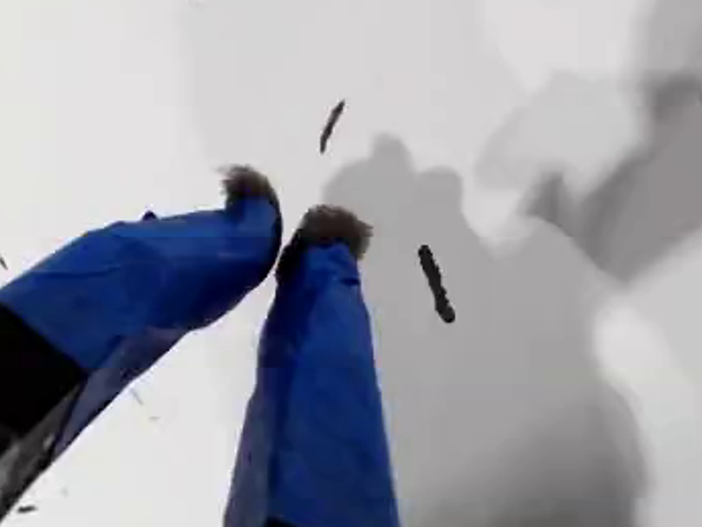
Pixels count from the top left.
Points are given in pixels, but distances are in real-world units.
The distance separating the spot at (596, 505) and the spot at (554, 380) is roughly 0.9 inches.
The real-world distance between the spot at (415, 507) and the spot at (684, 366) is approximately 2.3 inches.
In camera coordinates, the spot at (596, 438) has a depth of 7.3 inches.
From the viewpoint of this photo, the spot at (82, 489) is 9.3 inches away.
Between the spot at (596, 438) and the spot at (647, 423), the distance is 0.4 inches.
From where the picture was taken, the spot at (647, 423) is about 7.1 inches away.
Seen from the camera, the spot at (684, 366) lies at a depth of 7.0 inches.
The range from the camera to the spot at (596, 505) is 7.3 inches.
